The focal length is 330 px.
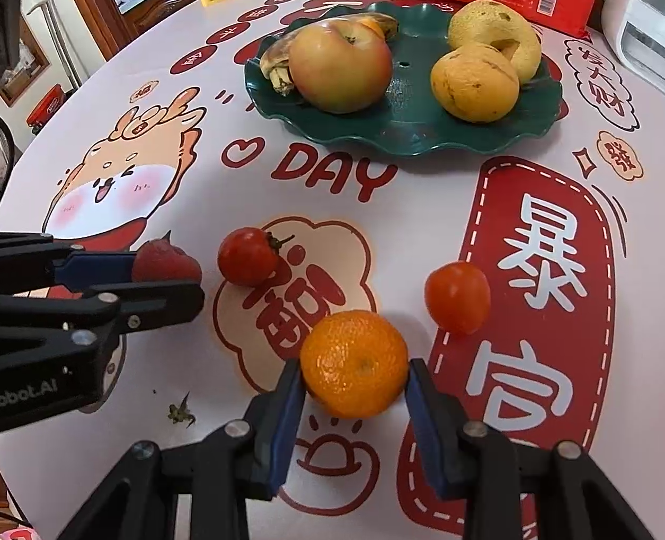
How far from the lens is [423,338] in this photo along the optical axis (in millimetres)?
135

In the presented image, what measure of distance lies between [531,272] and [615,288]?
59 mm

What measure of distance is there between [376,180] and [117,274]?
143 millimetres

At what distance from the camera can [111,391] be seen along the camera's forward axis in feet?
0.462

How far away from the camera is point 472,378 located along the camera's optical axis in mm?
124

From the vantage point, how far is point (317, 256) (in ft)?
0.520

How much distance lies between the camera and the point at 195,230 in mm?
176

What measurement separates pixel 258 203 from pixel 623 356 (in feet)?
0.718

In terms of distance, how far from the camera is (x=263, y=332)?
0.145 meters

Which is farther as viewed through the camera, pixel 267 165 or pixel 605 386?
pixel 267 165

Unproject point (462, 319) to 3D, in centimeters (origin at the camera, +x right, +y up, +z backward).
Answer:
(5.1, -1.9, -11.8)

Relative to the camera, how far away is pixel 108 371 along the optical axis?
5.75 inches

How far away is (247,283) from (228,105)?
0.168 meters

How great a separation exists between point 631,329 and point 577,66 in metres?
0.301

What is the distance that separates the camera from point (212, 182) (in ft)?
0.628

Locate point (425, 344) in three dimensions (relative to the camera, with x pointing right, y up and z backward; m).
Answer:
(0.040, -0.032, -0.134)

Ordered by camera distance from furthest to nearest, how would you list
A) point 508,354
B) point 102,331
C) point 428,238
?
point 428,238 > point 508,354 > point 102,331

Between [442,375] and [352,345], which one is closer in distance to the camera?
[352,345]

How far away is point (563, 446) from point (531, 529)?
0.264 feet

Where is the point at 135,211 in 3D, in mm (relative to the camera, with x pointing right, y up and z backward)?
(-137, 41, -193)

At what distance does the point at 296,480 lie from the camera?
11.5cm

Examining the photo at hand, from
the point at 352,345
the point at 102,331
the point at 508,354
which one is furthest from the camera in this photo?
the point at 508,354

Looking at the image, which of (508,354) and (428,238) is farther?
(428,238)
